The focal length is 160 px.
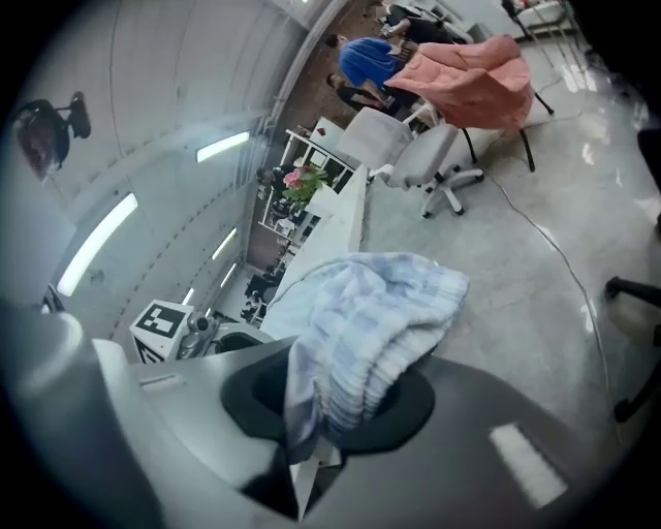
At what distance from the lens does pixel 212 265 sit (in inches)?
173.39

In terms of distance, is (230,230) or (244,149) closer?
(244,149)

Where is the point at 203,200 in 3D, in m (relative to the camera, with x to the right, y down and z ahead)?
(-2.726, -1.218, 2.590)

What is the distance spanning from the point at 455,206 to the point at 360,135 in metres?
0.816

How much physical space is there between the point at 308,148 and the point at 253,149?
136.0 cm

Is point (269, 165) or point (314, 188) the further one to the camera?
point (269, 165)

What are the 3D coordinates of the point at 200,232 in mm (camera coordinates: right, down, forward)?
(-3204, -628, 3048)

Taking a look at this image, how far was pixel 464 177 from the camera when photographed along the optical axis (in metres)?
0.799

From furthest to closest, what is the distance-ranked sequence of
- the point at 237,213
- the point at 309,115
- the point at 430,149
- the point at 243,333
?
the point at 237,213
the point at 309,115
the point at 430,149
the point at 243,333

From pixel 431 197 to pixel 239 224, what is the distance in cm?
590.7

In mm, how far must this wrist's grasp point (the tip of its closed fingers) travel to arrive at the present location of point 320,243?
260

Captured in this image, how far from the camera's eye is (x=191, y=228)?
2.603 metres

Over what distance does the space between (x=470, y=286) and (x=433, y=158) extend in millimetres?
687

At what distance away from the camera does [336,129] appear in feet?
7.876

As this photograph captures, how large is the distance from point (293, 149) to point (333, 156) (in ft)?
3.346

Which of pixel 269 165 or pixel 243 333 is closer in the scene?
pixel 243 333

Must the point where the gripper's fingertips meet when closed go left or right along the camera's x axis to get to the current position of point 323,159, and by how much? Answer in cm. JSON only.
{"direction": "left", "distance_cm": 20.9}

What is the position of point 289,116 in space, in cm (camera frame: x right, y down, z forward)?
(-100.2, -321.4, 270.1)

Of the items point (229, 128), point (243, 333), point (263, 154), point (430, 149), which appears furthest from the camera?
point (263, 154)

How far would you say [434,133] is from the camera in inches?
28.06

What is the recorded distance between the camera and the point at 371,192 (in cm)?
271.0

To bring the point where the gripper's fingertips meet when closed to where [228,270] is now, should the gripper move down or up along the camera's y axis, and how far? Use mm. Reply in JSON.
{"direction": "down", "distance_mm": 375}

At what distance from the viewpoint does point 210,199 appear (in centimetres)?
278.2

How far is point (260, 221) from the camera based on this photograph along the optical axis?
16.007ft

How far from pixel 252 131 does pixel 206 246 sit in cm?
315.3

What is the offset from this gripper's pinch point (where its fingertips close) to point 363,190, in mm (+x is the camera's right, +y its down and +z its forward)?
(62, -185, 178)

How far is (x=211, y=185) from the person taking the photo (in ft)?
8.351
